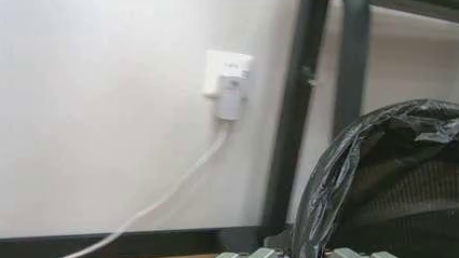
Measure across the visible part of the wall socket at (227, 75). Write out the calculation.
Actual size ≈ 7.8 cm
Edges: (205, 73), (247, 77)
Size in the image = √((247 - 205)² + (77 - 73)²) = 42 px
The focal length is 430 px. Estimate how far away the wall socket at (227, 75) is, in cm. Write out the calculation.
Distance from the camera = focal length · actual size / size in the image = 430 · 7.8 / 42 = 79.9 cm
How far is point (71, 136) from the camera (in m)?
0.739
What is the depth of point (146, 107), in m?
0.770
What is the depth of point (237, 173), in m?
0.888
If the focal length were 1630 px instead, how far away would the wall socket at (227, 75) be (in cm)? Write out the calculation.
Distance from the camera = focal length · actual size / size in the image = 1630 · 7.8 / 42 = 302.7 cm
